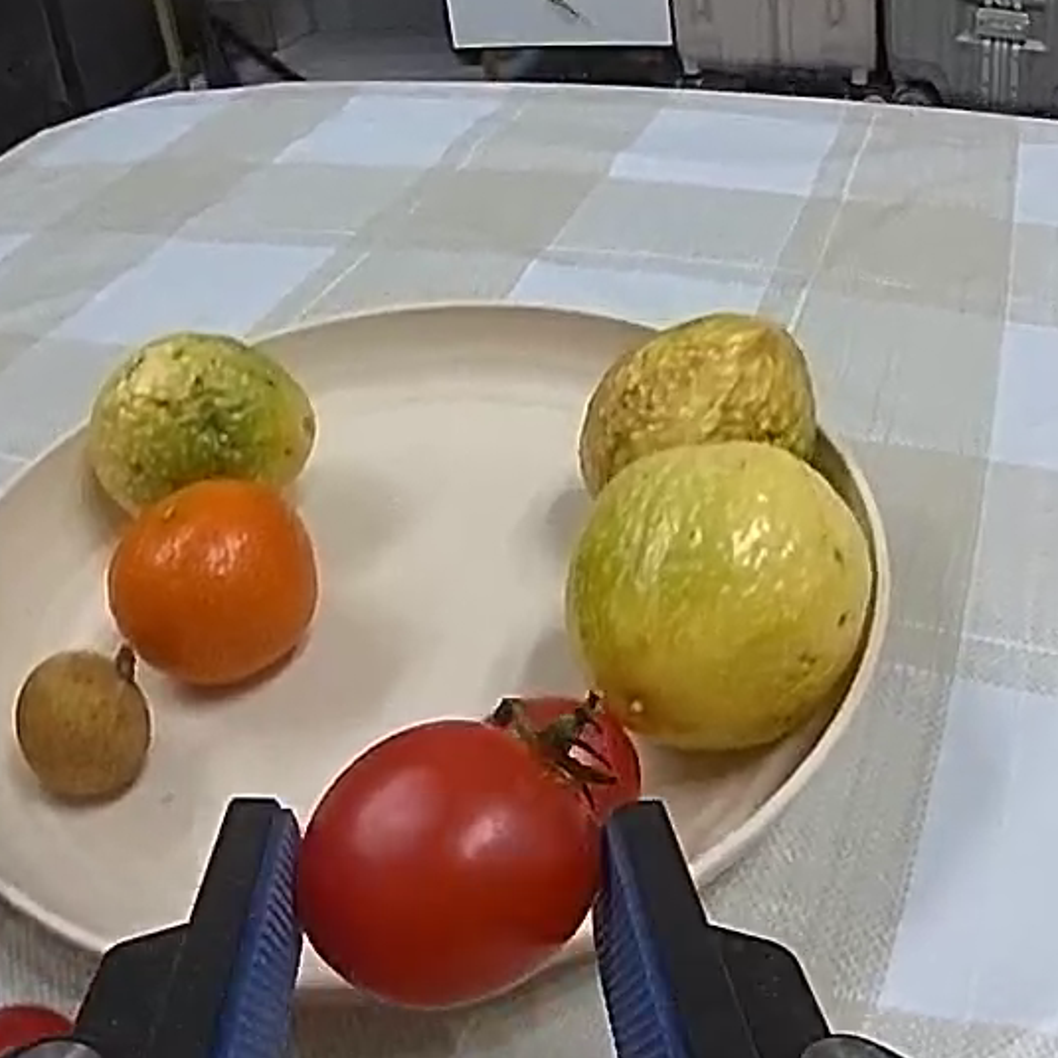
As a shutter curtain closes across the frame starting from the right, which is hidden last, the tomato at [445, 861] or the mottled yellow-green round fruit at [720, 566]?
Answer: The tomato
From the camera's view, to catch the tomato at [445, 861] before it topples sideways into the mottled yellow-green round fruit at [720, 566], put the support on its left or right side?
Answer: Right
